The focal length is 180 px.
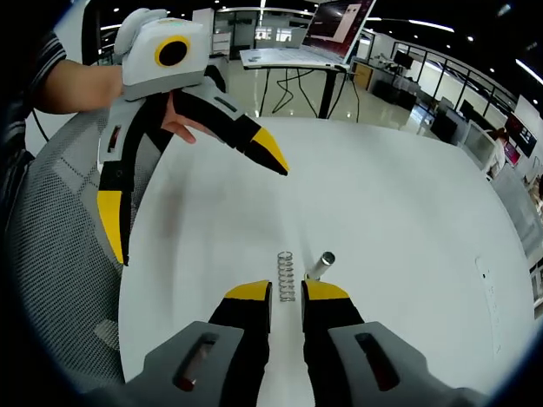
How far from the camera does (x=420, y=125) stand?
2.879 m

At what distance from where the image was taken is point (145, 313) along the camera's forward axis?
0.136 meters

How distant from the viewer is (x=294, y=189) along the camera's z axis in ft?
0.848

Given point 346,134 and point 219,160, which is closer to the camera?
point 219,160

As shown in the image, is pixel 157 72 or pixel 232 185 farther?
pixel 232 185

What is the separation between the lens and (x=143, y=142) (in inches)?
10.56

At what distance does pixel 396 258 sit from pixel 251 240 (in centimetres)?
18.6

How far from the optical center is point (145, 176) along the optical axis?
0.267 metres

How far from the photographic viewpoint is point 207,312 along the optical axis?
0.149 meters

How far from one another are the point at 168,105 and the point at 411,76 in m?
5.677

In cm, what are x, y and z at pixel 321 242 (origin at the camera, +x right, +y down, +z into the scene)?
(5.7, 4.6, 20.6)

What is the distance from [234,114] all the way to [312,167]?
0.177m

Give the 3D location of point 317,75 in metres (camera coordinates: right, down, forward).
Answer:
(1.005, -2.884, 3.339)

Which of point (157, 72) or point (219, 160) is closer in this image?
point (157, 72)

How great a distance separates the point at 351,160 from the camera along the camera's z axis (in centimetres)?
31.7

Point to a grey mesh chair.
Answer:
(56,258)

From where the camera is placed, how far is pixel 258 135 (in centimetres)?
15.5

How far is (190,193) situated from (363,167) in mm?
296
